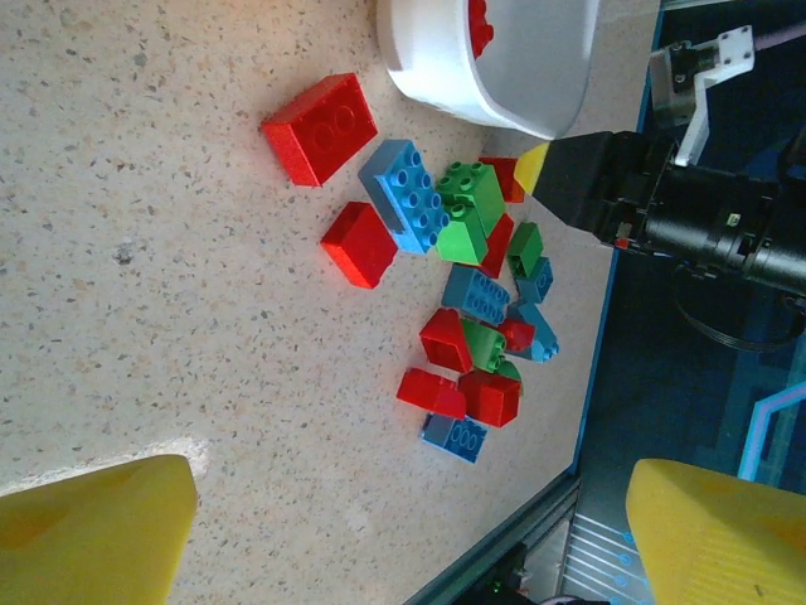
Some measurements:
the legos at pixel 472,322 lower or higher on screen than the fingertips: higher
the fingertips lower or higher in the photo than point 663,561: higher
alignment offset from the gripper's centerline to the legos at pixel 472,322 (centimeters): 5.0 to the right, 12.4 down
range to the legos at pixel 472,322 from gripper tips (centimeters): 31.3
